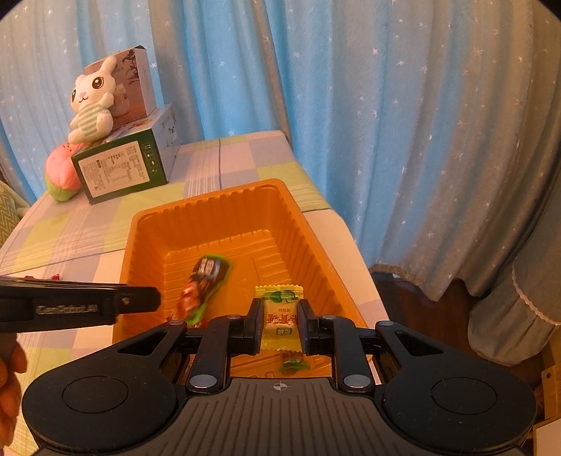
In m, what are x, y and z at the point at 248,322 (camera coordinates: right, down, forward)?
(-0.012, 0.032, 0.102)

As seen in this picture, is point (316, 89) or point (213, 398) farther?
point (316, 89)

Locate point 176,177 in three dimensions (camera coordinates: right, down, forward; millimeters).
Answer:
(-219, -138, 517)

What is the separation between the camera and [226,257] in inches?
13.46

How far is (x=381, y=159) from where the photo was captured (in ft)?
2.49

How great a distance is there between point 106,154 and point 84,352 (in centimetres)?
37.8

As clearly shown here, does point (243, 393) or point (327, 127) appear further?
point (327, 127)

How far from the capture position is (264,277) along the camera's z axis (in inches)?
12.36

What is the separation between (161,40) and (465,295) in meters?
1.59

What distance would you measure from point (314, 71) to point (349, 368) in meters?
0.75

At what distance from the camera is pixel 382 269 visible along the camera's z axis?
1167mm

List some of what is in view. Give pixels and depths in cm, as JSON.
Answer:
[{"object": "green carton", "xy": [121, 172], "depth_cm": 45.4}, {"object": "orange plastic tray", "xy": [147, 239], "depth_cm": 32.1}, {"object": "plush rabbit", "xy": [91, 102], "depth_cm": 37.5}, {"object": "yellow wrapped candy", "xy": [279, 316], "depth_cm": 13.5}]

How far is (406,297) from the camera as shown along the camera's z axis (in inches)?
43.98

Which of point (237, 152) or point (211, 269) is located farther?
point (237, 152)

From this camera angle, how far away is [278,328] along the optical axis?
0.427 feet

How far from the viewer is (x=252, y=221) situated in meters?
0.37

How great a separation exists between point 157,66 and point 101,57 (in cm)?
28.9

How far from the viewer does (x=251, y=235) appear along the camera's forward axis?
1.211 ft
